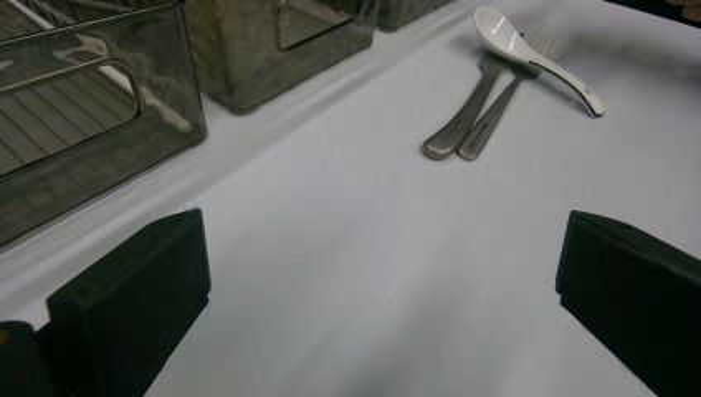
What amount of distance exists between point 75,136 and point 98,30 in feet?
0.28

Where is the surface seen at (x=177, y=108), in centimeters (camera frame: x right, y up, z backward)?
(-8.9, 4.7, -18.5)

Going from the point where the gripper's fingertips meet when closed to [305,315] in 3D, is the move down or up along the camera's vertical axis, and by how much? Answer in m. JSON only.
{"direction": "down", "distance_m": 0.042}

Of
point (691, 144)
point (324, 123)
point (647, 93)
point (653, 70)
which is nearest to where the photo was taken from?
point (324, 123)

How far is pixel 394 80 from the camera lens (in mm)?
281

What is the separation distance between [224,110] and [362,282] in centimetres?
14.7

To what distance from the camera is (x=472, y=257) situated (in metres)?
0.18

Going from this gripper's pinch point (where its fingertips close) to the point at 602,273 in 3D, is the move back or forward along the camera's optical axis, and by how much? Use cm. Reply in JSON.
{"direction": "back", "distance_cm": 4.2}

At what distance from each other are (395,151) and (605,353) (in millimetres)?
146

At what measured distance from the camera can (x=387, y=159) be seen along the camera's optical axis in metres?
0.22

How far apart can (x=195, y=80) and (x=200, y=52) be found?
33 mm

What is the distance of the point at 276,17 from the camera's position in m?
0.20

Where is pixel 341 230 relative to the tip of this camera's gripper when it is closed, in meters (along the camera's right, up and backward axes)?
(-0.014, -0.009, -0.069)

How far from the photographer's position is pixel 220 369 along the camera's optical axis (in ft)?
0.44

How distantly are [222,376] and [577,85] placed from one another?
12.26 inches

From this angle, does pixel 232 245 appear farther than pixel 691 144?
No

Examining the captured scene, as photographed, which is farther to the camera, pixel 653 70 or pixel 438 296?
pixel 653 70

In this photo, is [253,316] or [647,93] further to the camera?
[647,93]

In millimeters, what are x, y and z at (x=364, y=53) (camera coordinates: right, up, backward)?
(12, 122, -301)

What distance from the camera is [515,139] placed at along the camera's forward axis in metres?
0.25

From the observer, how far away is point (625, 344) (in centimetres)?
6.8

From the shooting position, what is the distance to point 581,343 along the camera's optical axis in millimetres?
158

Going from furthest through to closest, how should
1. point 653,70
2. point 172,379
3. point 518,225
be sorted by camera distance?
1. point 653,70
2. point 518,225
3. point 172,379

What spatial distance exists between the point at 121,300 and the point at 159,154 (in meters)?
0.15

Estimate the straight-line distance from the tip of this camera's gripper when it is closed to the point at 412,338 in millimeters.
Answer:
66

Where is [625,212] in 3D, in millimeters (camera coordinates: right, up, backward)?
(165, -8, -213)

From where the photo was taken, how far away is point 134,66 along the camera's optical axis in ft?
0.51
